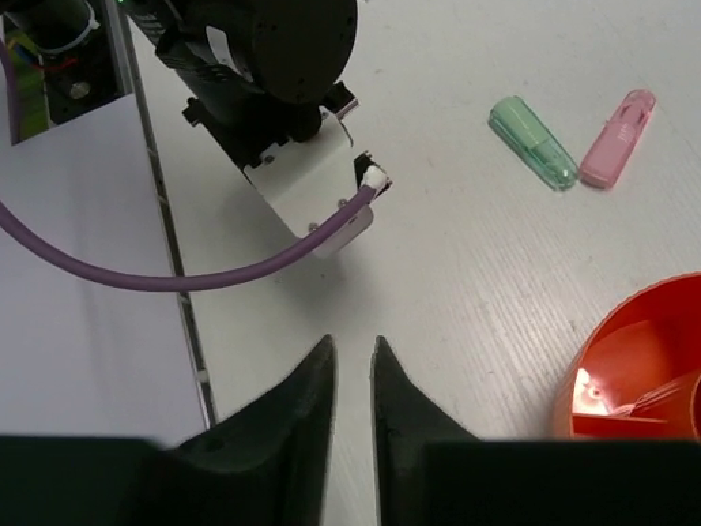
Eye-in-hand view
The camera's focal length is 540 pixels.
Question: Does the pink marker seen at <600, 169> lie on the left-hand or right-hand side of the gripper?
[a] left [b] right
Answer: [b]

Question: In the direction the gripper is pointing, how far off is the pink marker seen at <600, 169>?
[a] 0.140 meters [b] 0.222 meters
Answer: [b]

